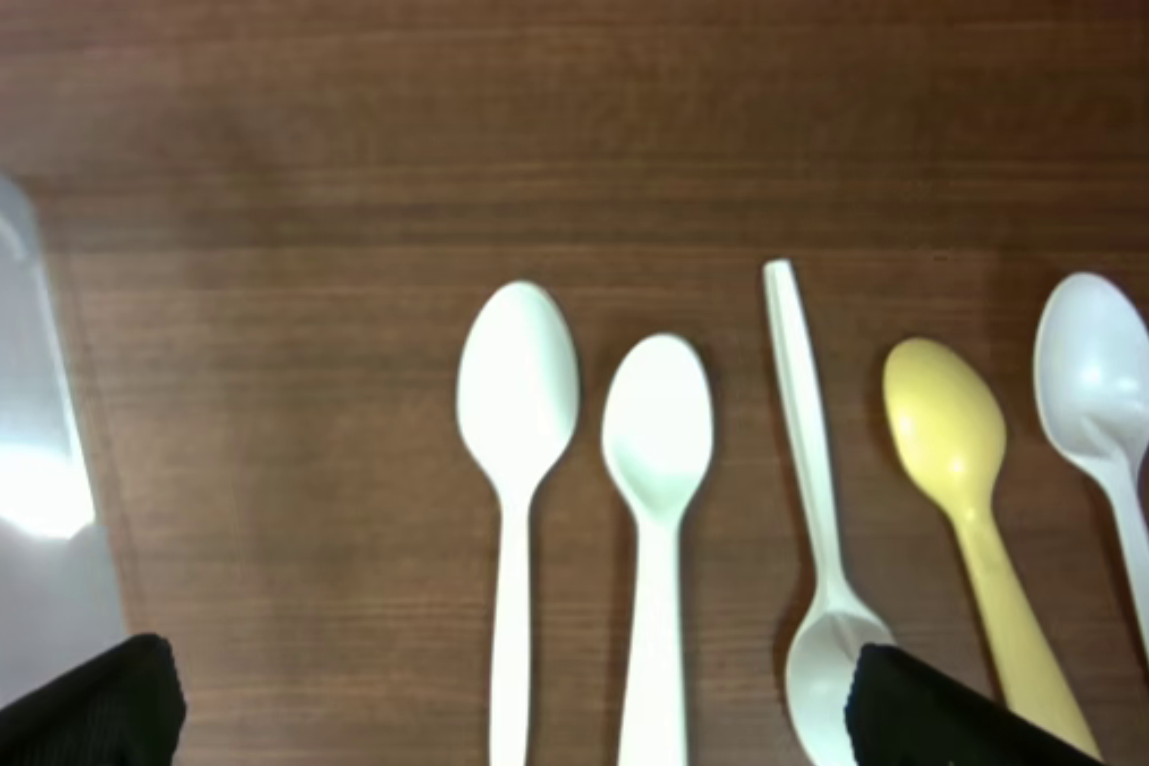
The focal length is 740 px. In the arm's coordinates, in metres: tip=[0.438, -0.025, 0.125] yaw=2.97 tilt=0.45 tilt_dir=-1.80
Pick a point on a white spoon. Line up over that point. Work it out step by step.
White spoon: at (658, 406)
Spot straight below the gripper: (500, 526)
Offset right in the picture ≈ 0.047 m
Offset up in the picture ≈ 0.038 m
Picture right, in the arm's axes = (cos(yaw), sin(yaw)) = (cos(2.97), sin(2.97)) = (-0.985, 0.171)
Picture up, in the arm's axes = (-sin(yaw), cos(yaw)) = (-0.171, -0.985)
Move = offset right × picture right + offset up × picture up = 0.047 × (-0.985, 0.171) + 0.038 × (-0.171, -0.985) = (-0.053, -0.029) m
Goal = tip + move = (0.438, -0.025) + (-0.053, -0.029) = (0.385, -0.054) m
Length of the move = √((-0.053)² + (-0.029)²) = 0.060 m
Lined up already (within 0.02 m)? 0.060 ≥ 0.02, so no
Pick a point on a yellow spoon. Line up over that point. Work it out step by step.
Yellow spoon: at (943, 415)
Spot straight below the gripper: (500, 526)
Offset right in the picture ≈ 0.134 m
Offset up in the picture ≈ 0.035 m
Picture right, in the arm's axes = (cos(yaw), sin(yaw)) = (cos(2.97), sin(2.97)) = (-0.985, 0.171)
Picture up, in the arm's axes = (-sin(yaw), cos(yaw)) = (-0.171, -0.985)
Move = offset right × picture right + offset up × picture up = 0.134 × (-0.985, 0.171) + 0.035 × (-0.171, -0.985) = (-0.138, -0.012) m
Goal = tip + move = (0.438, -0.025) + (-0.138, -0.012) = (0.300, -0.037) m
Length of the move = √((-0.138)² + (-0.012)²) = 0.139 m
Lined up already (within 0.02 m)? 0.139 ≥ 0.02, so no
